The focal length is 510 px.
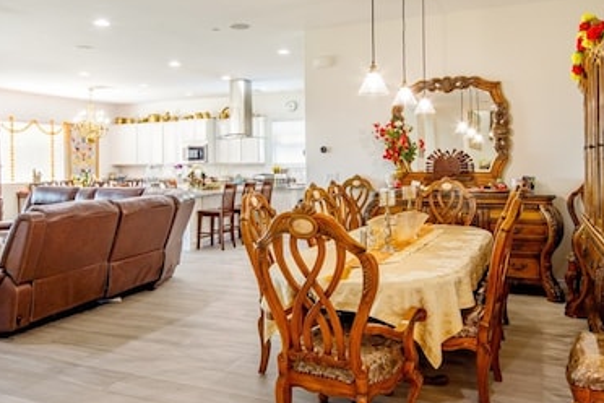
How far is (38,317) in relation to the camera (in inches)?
155

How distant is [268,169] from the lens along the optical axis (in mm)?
10712

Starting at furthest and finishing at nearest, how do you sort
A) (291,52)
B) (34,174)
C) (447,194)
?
(34,174) → (291,52) → (447,194)

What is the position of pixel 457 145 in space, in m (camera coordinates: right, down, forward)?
(1.63, -0.60, 5.34)

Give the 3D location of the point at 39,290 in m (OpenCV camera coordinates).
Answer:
(-1.96, 0.65, 3.89)

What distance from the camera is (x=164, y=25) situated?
18.1 ft

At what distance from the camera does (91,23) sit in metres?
5.40

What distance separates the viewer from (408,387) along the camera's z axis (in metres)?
2.92

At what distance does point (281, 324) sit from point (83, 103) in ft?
34.9

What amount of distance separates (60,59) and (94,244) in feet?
13.4

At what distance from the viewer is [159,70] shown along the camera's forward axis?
8.08m

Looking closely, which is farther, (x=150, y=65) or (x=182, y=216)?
(x=150, y=65)

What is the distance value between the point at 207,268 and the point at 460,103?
346cm

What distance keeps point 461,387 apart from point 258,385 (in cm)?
114

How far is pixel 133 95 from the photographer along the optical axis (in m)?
10.7

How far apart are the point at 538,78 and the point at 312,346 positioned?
4024 mm

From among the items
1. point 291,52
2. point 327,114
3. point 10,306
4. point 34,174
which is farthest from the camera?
point 34,174

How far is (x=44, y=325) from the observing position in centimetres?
408

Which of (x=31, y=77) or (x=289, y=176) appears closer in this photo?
(x=31, y=77)

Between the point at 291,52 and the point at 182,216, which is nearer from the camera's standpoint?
the point at 182,216

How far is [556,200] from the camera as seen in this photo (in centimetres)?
497

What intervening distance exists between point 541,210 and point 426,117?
1.56 metres

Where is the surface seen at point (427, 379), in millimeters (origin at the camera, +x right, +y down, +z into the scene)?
(721, 1009, 2986)
